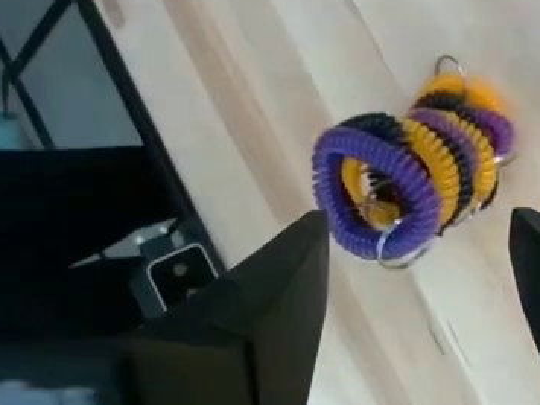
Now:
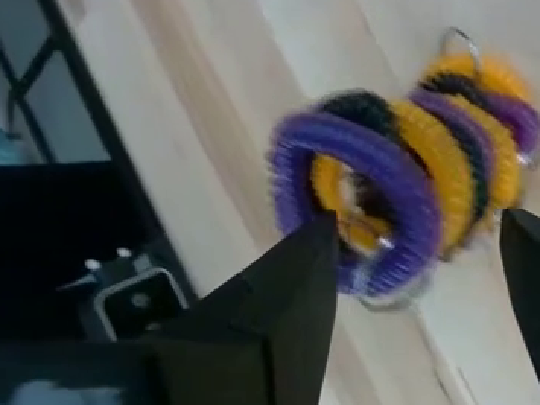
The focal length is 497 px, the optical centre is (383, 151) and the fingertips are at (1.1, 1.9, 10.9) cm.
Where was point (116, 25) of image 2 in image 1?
[154, 33]
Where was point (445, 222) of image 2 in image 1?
[441, 208]
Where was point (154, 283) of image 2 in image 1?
[190, 256]
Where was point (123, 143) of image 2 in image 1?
[157, 130]
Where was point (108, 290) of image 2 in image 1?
[155, 261]
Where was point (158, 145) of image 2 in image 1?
[190, 134]
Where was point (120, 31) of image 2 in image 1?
[158, 38]
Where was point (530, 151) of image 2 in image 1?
[503, 153]
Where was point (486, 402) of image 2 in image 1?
[470, 352]
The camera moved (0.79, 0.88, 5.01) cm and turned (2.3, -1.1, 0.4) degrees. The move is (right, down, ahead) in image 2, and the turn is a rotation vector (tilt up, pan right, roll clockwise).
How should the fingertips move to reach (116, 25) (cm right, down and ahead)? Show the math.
Match in image 1: (154, 33)
Lens distortion: small
Corrected for the turn = (154, 33) rotated by (-2.3, 1.1, -0.4) degrees = (167, 56)
Shift in x = 167 − 116 = 51 px
Pixels from centre = 167 − 383 = -216 px
Depth = (focal length × move right − pixels from centre × move ahead) / shift = (497 × 0.79 − (-216) × 5.01) / 51 = (392.63 − (-1082.16)) / 51 = 1474.79 / 51 = 28.9 cm
Right of the camera ≈ -15.7 cm
Down from the camera ≈ -7.4 cm
From the fingertips = (right, down, depth) − fingertips = (-15.7, -7.4, 28.9) − (1.1, 1.9, 10.9) = (-16.8, -9.3, 18.0) cm
Would the fingertips close on that exact spot? no
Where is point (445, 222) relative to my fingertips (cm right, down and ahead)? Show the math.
Match in image 1: (441, 208)
Lens distortion: small
Corrected for the turn = (441, 208) rotated by (-2.3, 1.1, -0.4) degrees = (452, 228)
Shift in x = 452 − 445 = 7 px, too small to triangulate
Estimated depth ≈ 12.0 cm
Right of the camera = (x − centre x) × depth / focal length = (445 − 383) × 12.0 / 497 = 1.5 cm
Down from the camera = (y − centre y) × depth / focal length = (222 − 151) × 12.0 / 497 = 1.7 cm
From the fingertips = (right, down, depth) − fingertips = (1.5, 1.7, 12.0) − (1.1, 1.9, 10.9) = (0.4, -0.2, 1.1) cm
Would the fingertips close on that exact spot? maybe
